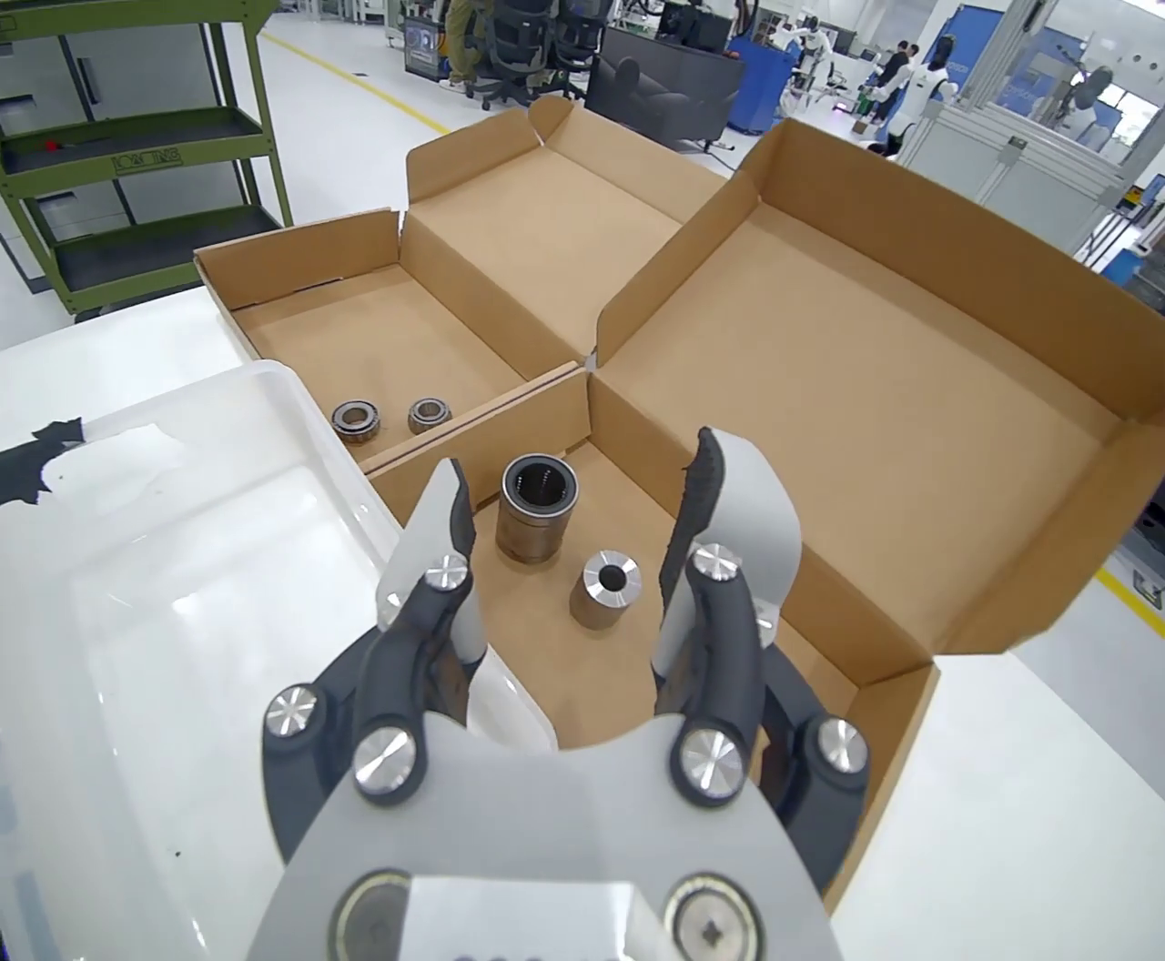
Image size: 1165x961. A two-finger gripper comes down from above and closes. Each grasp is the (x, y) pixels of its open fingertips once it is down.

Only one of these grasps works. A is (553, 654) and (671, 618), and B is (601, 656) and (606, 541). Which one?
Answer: B

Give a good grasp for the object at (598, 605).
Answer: [[565, 572], [641, 618]]

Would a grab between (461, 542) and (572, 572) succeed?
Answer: No

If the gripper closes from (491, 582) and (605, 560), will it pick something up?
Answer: No

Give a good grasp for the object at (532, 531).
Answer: [[485, 501], [587, 513]]

